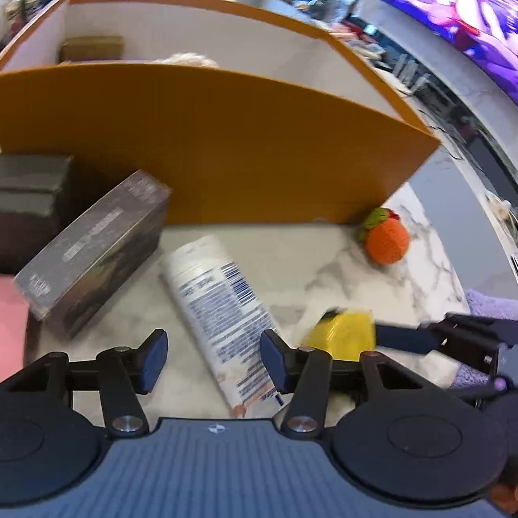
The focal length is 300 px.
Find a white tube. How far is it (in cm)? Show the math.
Location: (218, 311)
Edges: (197, 345), (267, 309)
Size in pixels = √((267 - 197)² + (345 - 309)²) = 79 px
Actual size ≈ 4.4 cm
Depth = focal length × actual size / size in pixels = 300 × 4.4 / 79 = 16.7 cm
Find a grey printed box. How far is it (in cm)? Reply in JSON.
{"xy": [99, 259], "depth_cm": 12.0}
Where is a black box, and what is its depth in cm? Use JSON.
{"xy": [3, 203], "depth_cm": 10.0}
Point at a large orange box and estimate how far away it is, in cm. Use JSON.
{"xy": [214, 152], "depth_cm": 14.8}
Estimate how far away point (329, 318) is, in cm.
16.8
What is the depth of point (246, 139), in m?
0.144
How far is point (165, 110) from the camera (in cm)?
11.8
